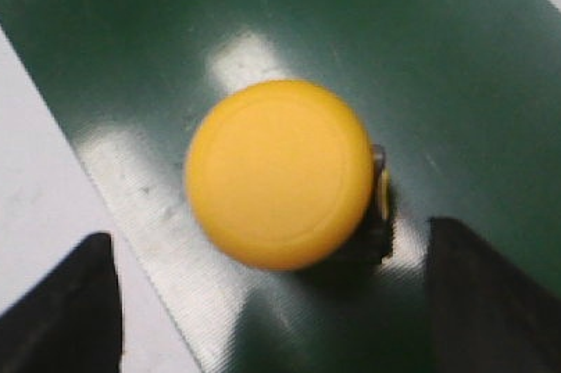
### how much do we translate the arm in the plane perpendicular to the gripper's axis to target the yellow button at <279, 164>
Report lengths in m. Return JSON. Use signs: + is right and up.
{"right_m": 0.000, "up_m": 0.013}

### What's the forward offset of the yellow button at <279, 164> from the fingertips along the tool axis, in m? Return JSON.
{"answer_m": 0.017}

